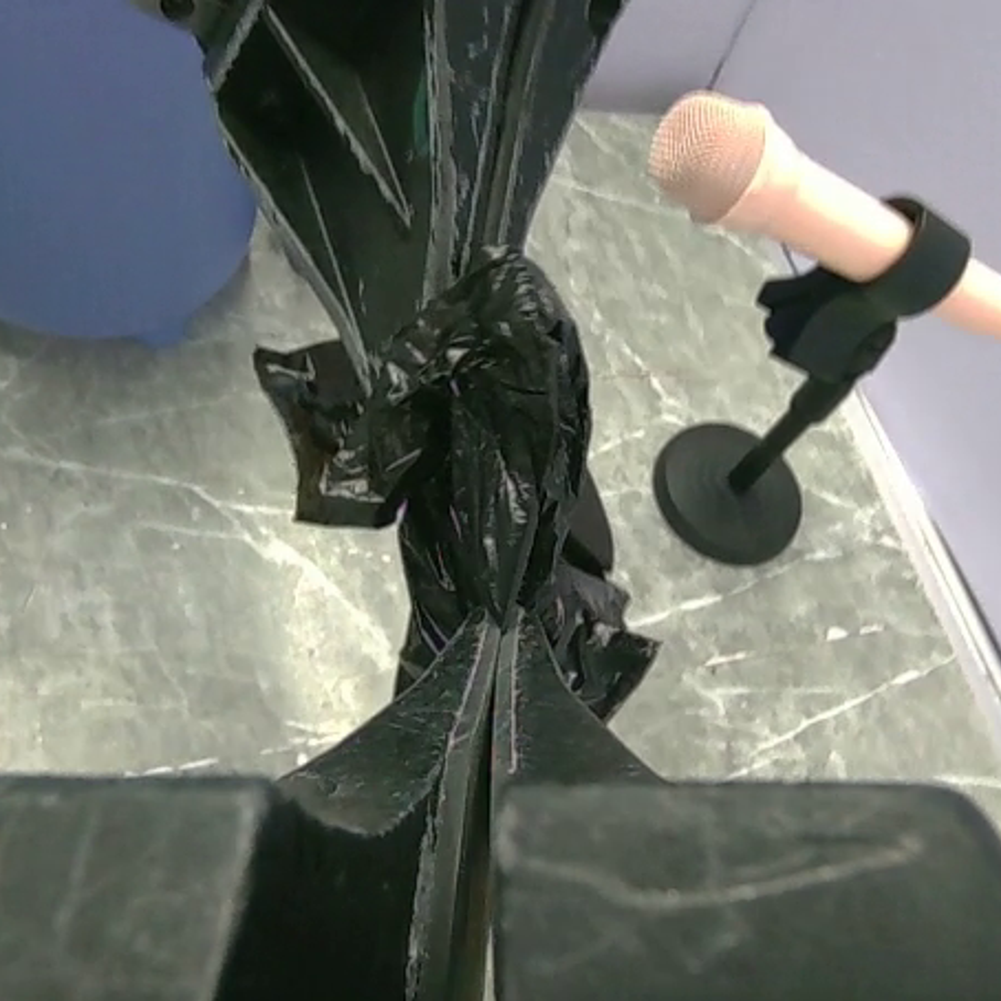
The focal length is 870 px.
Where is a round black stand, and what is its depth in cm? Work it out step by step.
Location: (735, 528)
Endpoints: (672, 438), (784, 551)
Size in pixels = √((784 - 672)² + (551 - 438)²) = 159 px
Real size ≈ 11.0 cm
Depth = focal length · real size / size in pixels = 870 · 11.0 / 159 = 60.2 cm
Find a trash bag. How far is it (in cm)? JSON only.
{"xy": [461, 435], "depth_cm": 13.9}
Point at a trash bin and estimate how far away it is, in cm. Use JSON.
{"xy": [36, 144], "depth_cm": 38.0}
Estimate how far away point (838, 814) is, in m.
0.033
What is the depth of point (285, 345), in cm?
57.5
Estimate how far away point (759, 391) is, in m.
0.675
